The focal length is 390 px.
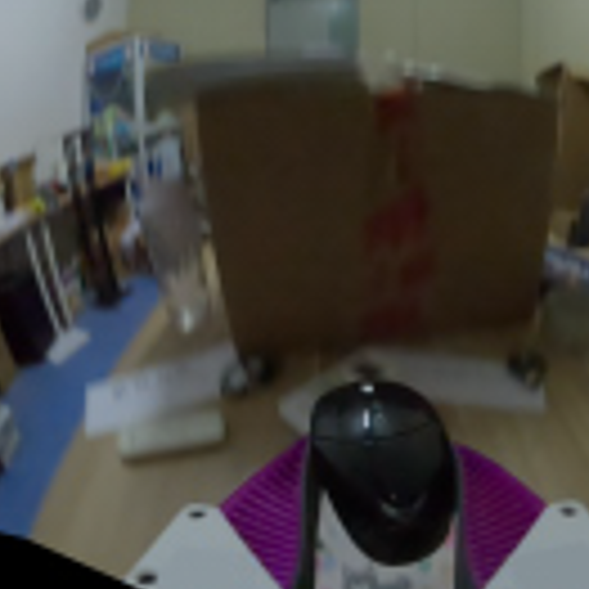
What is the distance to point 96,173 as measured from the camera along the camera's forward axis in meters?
2.637

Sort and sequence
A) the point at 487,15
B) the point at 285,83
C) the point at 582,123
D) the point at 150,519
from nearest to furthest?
1. the point at 150,519
2. the point at 285,83
3. the point at 582,123
4. the point at 487,15

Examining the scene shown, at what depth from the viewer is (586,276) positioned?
52.5 centimetres

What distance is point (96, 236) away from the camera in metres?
2.430

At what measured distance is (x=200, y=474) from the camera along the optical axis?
33.9cm

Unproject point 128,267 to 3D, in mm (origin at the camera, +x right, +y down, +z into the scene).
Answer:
(-1308, -205, 2862)

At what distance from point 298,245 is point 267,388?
16.5 centimetres

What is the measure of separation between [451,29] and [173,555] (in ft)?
14.114

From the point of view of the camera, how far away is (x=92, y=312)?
237.1 cm

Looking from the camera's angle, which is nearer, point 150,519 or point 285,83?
point 150,519

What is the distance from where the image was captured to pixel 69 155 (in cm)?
209.5

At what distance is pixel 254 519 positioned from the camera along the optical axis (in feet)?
0.314

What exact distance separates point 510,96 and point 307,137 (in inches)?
9.13

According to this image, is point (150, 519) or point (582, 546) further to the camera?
point (150, 519)

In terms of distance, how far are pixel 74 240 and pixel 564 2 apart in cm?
430.9

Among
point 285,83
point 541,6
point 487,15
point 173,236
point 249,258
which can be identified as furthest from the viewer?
point 487,15

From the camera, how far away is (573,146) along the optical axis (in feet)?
5.249

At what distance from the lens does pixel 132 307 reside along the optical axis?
236.3 centimetres

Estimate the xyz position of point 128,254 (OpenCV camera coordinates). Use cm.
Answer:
(-128.7, -30.1, 280.7)

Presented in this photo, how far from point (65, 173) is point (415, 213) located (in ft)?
10.739

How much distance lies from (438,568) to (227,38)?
4.235m

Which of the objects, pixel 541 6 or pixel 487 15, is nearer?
pixel 541 6

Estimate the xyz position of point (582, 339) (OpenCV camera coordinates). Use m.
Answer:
(0.353, 0.057, 0.393)
